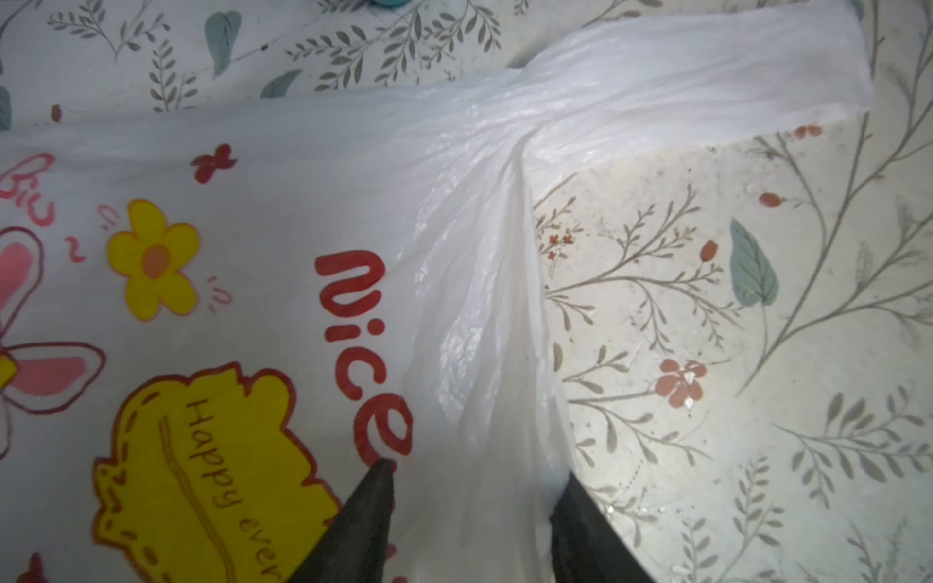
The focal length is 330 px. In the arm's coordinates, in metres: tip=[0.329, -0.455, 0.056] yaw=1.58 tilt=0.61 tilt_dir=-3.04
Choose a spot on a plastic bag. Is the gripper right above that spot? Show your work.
Plastic bag: at (270, 282)
Spot straight below the gripper: (472, 440)
Offset right in the image: about -0.083 m
Offset up in the image: about 0.060 m
Image right, in the arm's axes = (cos(yaw), sin(yaw)) = (cos(1.58), sin(1.58)) = (-0.009, 1.000)
Image up, in the arm's axes = (-sin(yaw), cos(yaw)) = (-1.000, -0.009)
Move = offset right * image right + offset up * image up = -0.083 * (-0.009, 1.000) + 0.060 * (-1.000, -0.009) = (-0.059, -0.084) m
Goal = tip + move = (0.329, -0.455) + (-0.059, -0.084) = (0.270, -0.539) m
Length of the move = sqrt((-0.059)^2 + (-0.084)^2) = 0.103 m
Lined up (within 0.02 m)? 0.103 >= 0.02, so no
